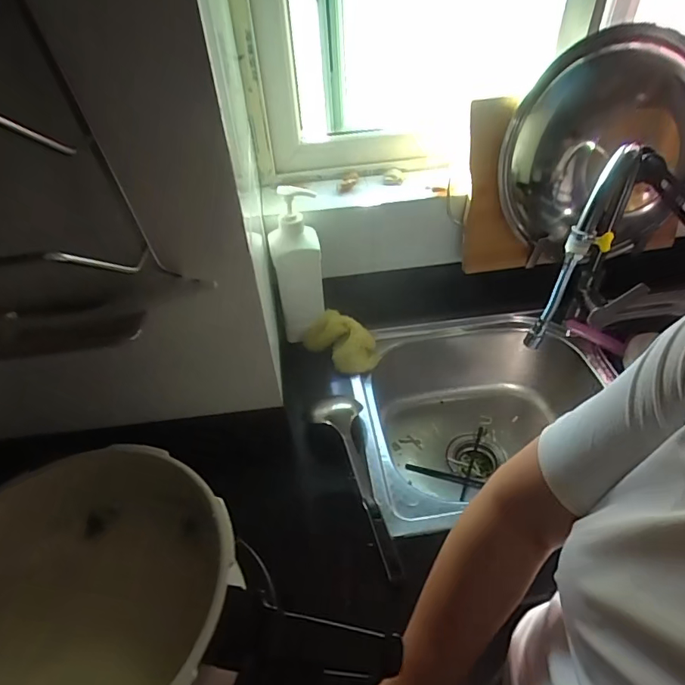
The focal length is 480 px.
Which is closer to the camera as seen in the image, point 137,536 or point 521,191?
point 137,536

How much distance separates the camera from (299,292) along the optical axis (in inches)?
32.44

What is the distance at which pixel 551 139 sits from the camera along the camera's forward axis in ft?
2.51

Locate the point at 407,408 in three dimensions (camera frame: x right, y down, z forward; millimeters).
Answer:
(134, 136, 988)

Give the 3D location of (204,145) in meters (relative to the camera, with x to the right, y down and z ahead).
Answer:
(-0.127, -0.181, 0.442)

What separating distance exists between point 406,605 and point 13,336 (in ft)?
1.70

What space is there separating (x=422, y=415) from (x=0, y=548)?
731 mm

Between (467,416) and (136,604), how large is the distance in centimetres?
71.5

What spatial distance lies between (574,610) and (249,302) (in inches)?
15.85

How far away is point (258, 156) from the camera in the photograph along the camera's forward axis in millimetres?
832

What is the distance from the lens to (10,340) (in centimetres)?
46.4

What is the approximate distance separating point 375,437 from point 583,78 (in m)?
0.61

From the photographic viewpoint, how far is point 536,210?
837 millimetres

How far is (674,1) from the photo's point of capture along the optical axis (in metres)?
0.72

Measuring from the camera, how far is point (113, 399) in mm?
618

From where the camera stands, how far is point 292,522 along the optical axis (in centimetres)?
62.5

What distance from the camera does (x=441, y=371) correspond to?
972 millimetres

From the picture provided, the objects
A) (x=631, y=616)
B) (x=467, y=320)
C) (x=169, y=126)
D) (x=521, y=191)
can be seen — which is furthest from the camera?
(x=467, y=320)

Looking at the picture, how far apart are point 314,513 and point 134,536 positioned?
232mm

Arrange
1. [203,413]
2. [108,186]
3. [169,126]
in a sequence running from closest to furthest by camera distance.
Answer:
[108,186] → [169,126] → [203,413]

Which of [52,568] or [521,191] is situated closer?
[52,568]

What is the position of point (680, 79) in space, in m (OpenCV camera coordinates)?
(0.516, -0.402, 0.738)

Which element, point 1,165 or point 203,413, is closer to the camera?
point 1,165
